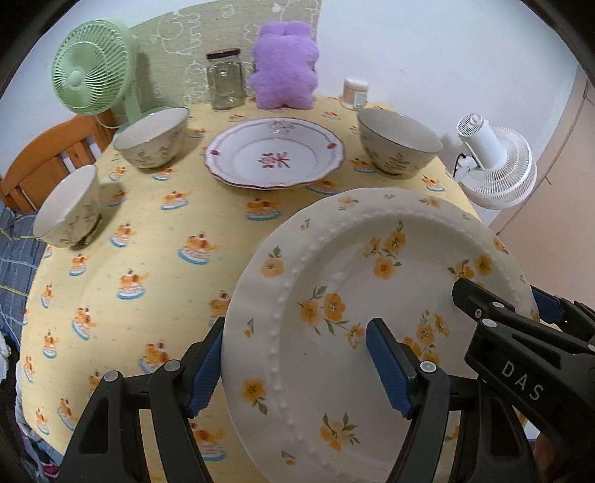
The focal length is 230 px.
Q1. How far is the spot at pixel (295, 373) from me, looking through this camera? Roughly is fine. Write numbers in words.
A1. ten centimetres

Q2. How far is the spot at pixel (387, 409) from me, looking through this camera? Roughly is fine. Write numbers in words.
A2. eleven centimetres

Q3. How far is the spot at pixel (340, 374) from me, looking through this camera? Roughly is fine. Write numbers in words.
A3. eleven centimetres

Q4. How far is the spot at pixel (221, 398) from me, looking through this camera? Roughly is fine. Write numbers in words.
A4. fourteen centimetres

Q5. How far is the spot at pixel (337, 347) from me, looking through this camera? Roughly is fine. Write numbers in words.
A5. twelve centimetres

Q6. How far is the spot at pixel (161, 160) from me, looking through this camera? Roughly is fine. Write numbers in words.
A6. twenty-six centimetres

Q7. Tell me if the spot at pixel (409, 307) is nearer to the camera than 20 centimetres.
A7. yep

